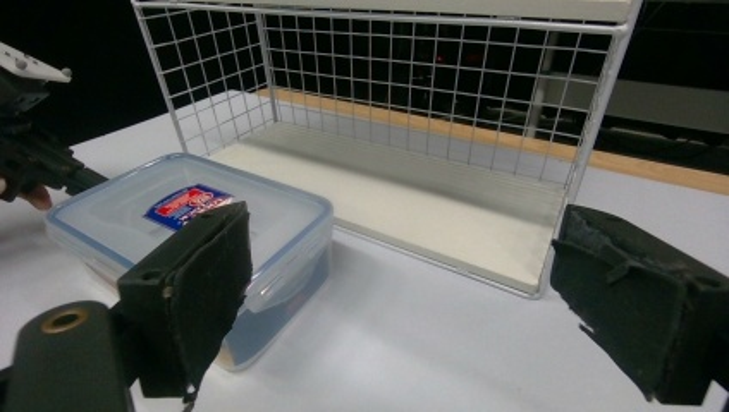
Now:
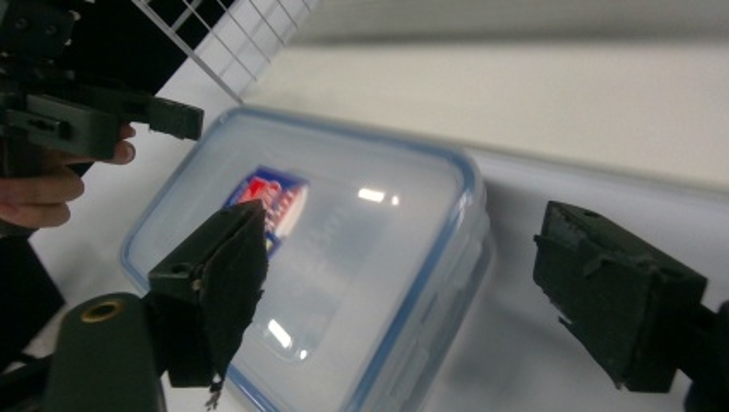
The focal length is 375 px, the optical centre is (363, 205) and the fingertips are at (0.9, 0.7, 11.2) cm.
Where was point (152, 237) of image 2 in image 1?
[87, 208]
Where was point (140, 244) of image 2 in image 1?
[74, 210]
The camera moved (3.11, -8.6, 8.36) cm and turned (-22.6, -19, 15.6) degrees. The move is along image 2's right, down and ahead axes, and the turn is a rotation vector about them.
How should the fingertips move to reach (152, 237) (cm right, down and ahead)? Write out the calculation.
Match in image 1: (87, 208)
Lens distortion: small
With the camera's turn undone = (87, 208) rotated by (22.6, 19, -15.6) degrees = (230, 117)
Parallax in y = 117 - 237 = -120 px
Pixels from centre = 117 - 205 = -88 px
Depth = (focal length * move down - pixels from centre * move ahead) / parallax = (375 * (-8.6) - (-88) * 8.36) / (-120) = (-3225 - (-735.68)) / (-120) = -2489.32 / (-120) = 20.7 cm
Right of the camera ≈ -11.8 cm
Down from the camera ≈ 1.8 cm
From the fingertips = (right, down, depth) - fingertips = (-11.8, 1.8, 20.7) - (0.9, 0.7, 11.2) = (-12.7, 1.1, 9.5) cm
Between the fingers? no
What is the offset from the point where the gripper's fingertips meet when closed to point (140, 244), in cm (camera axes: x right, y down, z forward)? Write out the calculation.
Match in image 1: (74, 210)
Lens distortion: small
With the camera's turn undone = (74, 210) rotated by (22.6, 19, -15.6) degrees = (222, 122)
Parallax in y = 122 - 244 = -122 px
Pixels from centre = 122 - 205 = -83 px
Depth = (focal length * move down - pixels from centre * move ahead) / parallax = (375 * (-8.6) - (-83) * 8.36) / (-122) = (-3225 - (-693.88)) / (-122) = -2531.12 / (-122) = 20.7 cm
Right of the camera ≈ -12.5 cm
Down from the camera ≈ 2.2 cm
From the fingertips = (right, down, depth) - fingertips = (-12.5, 2.2, 20.7) - (0.9, 0.7, 11.2) = (-13.4, 1.5, 9.5) cm
Between the fingers? no
